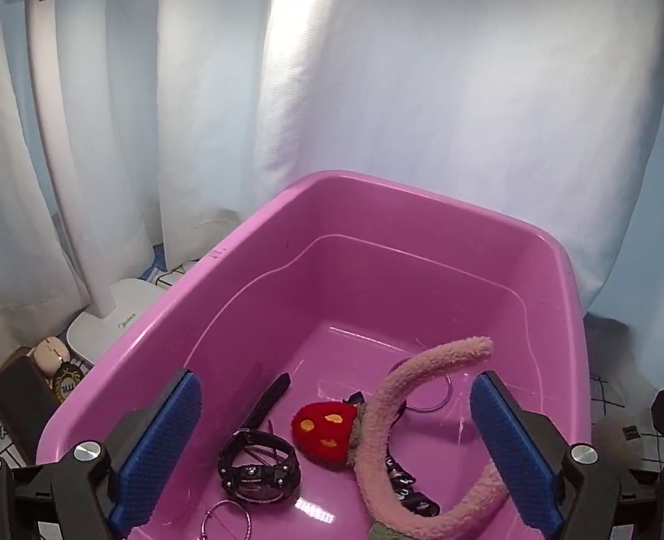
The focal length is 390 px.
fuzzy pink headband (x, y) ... (375,430)
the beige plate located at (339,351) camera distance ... not in this picture
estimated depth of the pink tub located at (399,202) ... 0.346 meters
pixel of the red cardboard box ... red cardboard box not found
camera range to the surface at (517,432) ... 0.080 meters
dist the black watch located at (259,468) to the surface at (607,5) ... 0.420 meters
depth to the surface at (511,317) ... 0.336 meters
